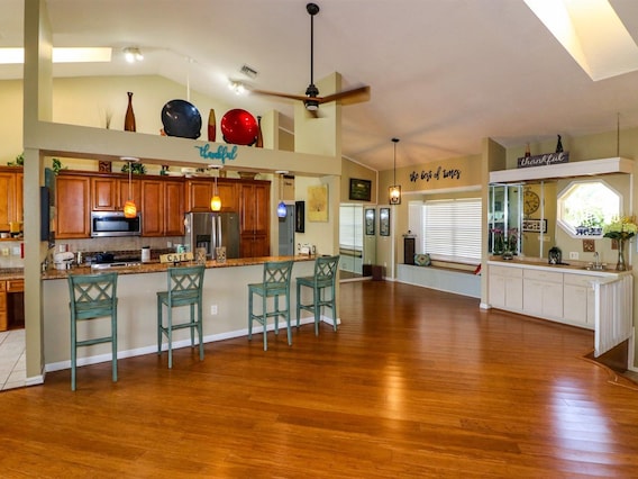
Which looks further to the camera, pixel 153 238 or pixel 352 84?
pixel 153 238

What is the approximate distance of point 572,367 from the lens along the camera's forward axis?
3.70 m

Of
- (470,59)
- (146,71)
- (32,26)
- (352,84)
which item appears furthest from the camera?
(146,71)

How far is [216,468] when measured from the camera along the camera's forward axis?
2.18 metres

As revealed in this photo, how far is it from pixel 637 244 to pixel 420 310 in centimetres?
314

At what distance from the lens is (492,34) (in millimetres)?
3543

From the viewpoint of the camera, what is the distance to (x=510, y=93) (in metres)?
4.57

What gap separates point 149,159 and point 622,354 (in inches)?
266

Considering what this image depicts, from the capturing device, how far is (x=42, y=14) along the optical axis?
11.0 feet

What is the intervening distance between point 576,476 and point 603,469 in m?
0.22

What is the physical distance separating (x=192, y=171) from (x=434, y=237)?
5455 mm

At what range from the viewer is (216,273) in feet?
14.9

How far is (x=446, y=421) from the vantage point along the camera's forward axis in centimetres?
267

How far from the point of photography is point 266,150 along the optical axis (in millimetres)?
4520

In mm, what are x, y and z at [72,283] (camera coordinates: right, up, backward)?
(-2185, -393, -3196)

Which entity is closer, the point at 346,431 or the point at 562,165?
the point at 346,431

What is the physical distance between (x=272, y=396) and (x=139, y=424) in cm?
101

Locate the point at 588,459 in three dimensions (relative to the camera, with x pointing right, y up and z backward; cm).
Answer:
(171, -140, -225)

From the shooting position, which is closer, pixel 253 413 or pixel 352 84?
pixel 253 413

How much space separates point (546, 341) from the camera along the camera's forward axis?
4.52 meters

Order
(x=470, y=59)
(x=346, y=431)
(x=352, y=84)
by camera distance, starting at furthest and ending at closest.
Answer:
(x=352, y=84) → (x=470, y=59) → (x=346, y=431)

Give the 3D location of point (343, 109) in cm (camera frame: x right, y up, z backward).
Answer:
(39, 207, -571)

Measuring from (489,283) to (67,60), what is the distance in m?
7.53
